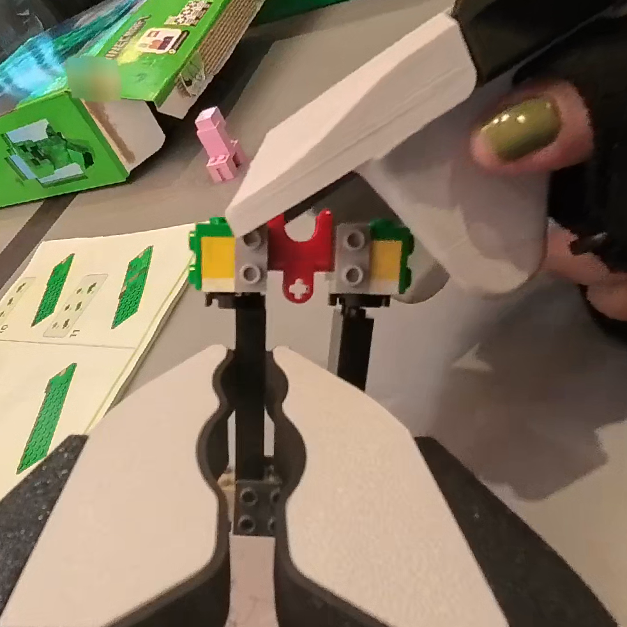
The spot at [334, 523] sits 7.5 cm from the camera.
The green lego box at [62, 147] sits 41.0 cm from the camera.
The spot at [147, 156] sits 42.1 cm from the camera.
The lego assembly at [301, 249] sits 13.1 cm from the camera.
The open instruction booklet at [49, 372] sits 28.2 cm from the camera.
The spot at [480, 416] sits 18.0 cm from the camera.
